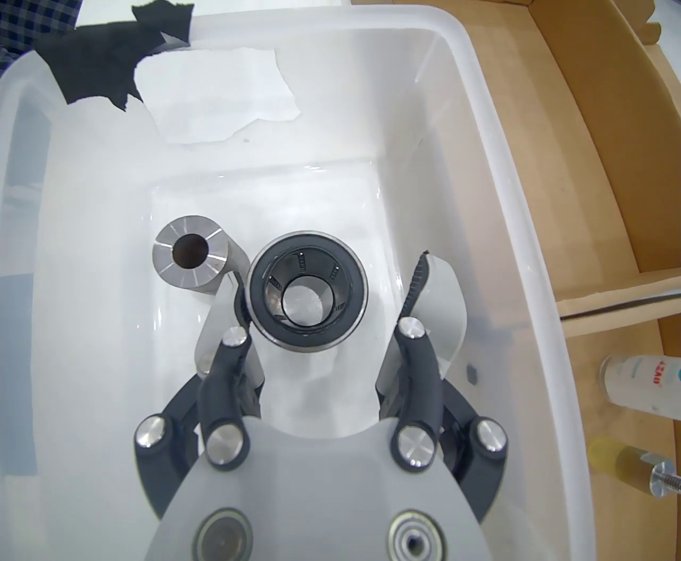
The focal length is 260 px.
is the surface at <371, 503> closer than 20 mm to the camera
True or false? false
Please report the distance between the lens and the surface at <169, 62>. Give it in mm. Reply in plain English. Around 103 mm.
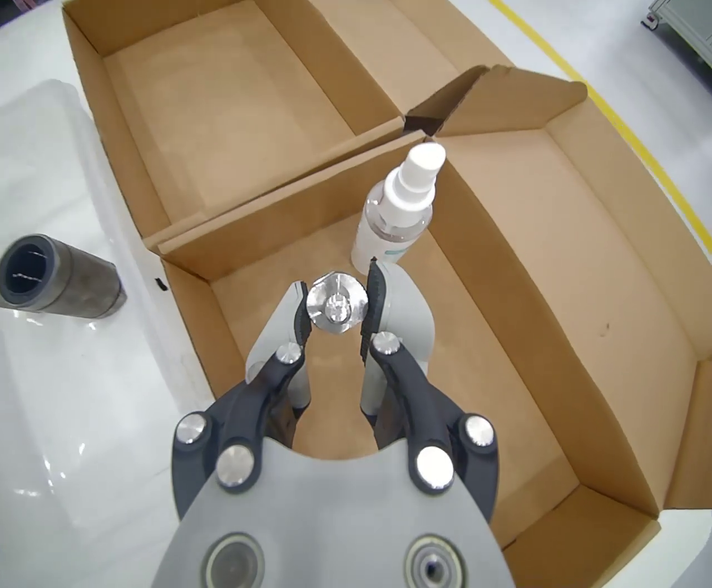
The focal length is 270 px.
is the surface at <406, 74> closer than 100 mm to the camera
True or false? false
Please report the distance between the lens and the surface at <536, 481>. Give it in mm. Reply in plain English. Around 207 mm.
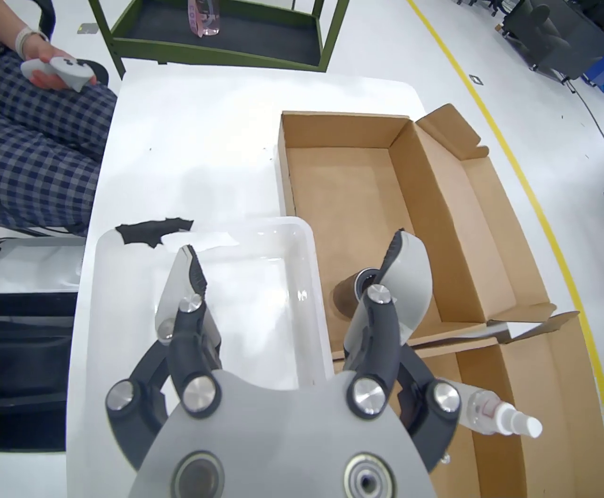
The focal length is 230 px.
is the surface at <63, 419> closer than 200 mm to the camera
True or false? false
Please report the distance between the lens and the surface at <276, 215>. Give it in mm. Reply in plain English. Around 333 mm.
